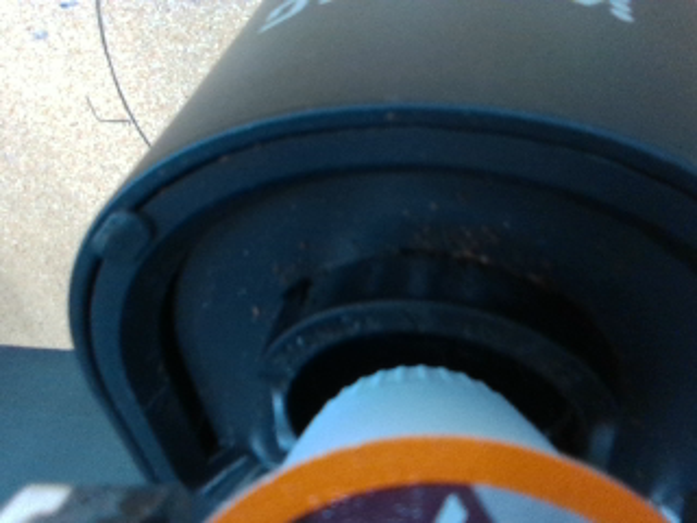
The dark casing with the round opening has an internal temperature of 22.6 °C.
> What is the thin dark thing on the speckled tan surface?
It looks like a thin wire or strand.
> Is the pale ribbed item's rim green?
No, its rim is orange.
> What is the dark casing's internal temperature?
Its internal temperature is 22.6 °C.
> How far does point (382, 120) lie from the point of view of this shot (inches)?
2.8 inches.
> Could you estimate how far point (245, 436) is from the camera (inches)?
5.4 inches.
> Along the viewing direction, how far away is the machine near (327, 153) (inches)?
3.0 inches.
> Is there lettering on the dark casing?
Yes, there is pale lettering on the dark casing.
